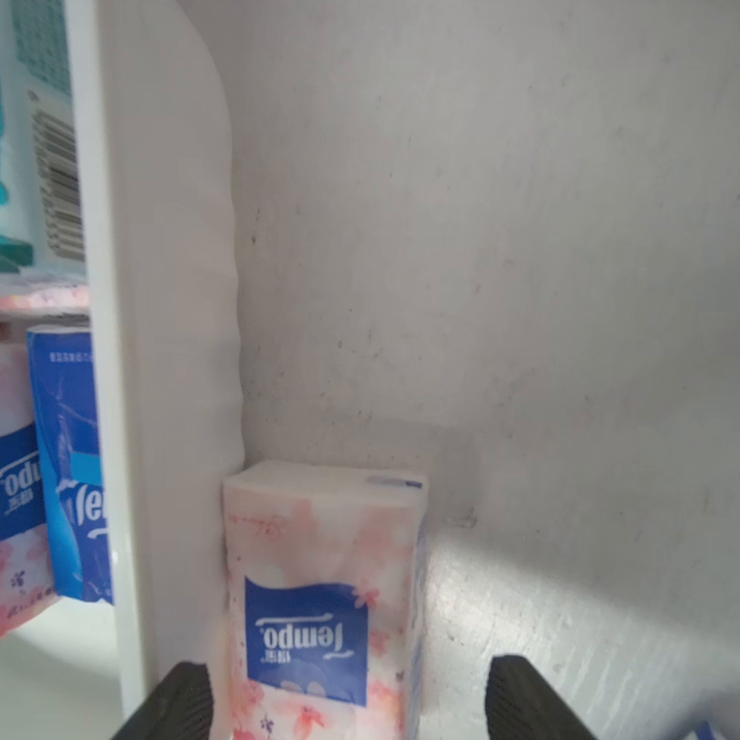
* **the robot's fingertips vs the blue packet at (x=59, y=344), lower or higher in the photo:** lower
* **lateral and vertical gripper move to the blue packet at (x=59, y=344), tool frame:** 2.6 in to the left, 2.0 in up
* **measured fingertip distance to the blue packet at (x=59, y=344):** 3.7 in
